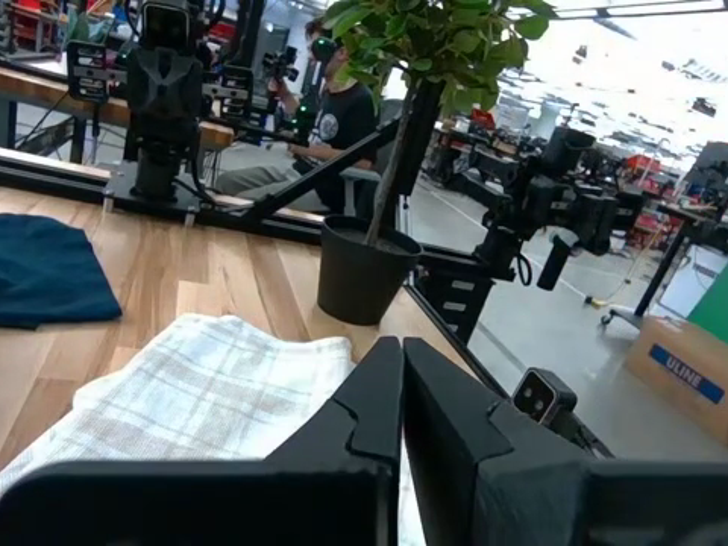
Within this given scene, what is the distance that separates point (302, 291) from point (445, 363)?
53.0 cm

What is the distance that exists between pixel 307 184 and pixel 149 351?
43.5cm

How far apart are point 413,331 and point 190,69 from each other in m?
0.385

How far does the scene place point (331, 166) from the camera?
2.450ft

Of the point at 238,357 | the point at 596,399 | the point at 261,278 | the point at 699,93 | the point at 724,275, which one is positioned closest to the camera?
the point at 238,357

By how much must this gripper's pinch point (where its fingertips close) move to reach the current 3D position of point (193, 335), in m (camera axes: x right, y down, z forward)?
(-0.151, 0.032, 0.296)

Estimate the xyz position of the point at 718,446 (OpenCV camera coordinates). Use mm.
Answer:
(1931, 946, 2640)

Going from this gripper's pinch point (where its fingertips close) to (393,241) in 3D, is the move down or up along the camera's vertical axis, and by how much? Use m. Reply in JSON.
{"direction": "up", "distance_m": 0.059}

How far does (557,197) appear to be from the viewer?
828 millimetres

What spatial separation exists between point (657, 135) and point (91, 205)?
5.175 m

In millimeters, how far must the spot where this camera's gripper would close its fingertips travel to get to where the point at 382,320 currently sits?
496

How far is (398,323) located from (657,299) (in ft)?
13.923

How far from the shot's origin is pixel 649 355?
321.2cm

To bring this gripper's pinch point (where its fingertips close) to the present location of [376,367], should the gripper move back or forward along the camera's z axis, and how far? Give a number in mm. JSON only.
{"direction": "back", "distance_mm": 22}

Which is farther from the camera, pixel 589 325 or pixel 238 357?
pixel 589 325

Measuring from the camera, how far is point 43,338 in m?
0.380

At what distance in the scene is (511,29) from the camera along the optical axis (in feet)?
1.564

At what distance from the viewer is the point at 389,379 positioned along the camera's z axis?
8.2 cm

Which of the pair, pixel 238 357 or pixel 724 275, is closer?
pixel 238 357

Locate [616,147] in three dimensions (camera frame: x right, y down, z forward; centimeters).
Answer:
(245.3, -121.6, 475.2)

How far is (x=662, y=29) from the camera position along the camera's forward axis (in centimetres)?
443.2

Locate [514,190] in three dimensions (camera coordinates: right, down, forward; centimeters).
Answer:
(27.0, -14.8, 88.1)

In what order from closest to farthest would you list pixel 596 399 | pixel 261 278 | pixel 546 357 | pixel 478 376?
pixel 478 376
pixel 261 278
pixel 596 399
pixel 546 357

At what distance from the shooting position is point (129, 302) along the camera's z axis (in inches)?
18.39

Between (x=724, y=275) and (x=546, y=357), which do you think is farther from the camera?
(x=724, y=275)

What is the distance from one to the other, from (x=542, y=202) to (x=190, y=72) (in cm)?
59.2

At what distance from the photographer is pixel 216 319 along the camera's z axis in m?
0.441
